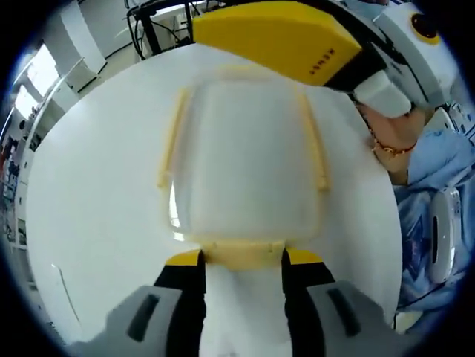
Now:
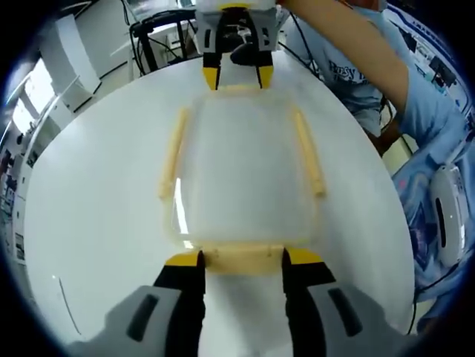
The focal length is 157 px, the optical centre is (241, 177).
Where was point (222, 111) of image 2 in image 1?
[224, 95]
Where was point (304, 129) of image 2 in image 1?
[312, 118]
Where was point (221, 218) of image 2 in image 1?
[221, 211]
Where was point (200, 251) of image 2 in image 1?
on the gripper
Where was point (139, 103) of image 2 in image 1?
[138, 86]
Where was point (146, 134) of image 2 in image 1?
[144, 119]
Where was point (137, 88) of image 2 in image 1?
[136, 70]
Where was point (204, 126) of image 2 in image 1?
[205, 110]
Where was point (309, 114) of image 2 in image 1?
[317, 103]
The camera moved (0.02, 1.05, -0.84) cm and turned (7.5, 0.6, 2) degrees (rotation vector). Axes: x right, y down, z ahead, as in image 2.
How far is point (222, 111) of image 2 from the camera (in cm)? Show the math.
In image 1: (224, 95)
Lens distortion: too large to triangulate
Depth ≈ 19.3 cm
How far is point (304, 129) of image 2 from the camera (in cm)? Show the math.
In image 1: (312, 118)
Lens distortion: too large to triangulate
Depth ≈ 17.8 cm
